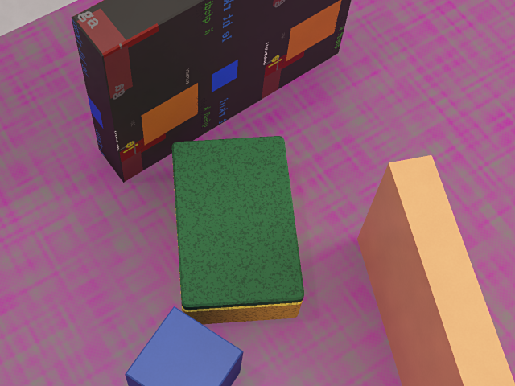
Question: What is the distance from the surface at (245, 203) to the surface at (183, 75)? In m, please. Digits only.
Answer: 0.072

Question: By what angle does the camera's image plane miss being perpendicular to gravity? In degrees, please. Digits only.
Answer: 27

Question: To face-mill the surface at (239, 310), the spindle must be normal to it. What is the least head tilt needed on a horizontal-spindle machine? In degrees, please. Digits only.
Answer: 1

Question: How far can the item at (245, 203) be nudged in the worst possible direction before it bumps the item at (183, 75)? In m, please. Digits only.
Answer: 0.009

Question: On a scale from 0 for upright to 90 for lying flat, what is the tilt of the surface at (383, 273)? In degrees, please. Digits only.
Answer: 0

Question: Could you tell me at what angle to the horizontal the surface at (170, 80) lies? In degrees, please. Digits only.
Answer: 90

